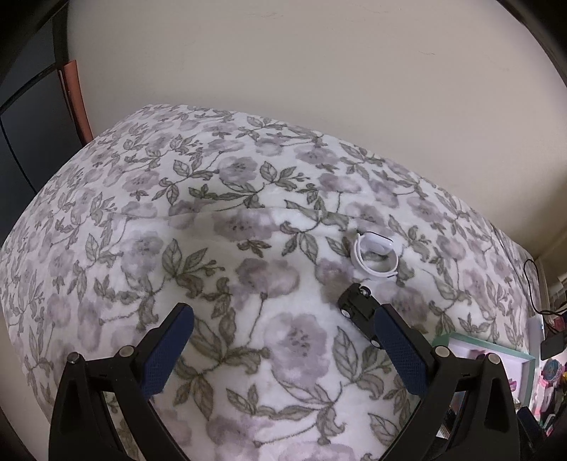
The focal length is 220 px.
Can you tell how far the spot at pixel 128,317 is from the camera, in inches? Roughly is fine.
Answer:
Close to 7 in.
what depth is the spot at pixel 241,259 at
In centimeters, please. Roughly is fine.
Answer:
It's about 24 cm away.
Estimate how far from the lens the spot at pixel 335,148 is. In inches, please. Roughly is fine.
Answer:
About 15 in.
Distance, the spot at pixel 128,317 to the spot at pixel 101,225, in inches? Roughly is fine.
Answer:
Best guess: 6 in.
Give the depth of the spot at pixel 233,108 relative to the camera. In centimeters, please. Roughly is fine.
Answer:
Roughly 45 cm.
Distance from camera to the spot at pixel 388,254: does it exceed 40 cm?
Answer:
no
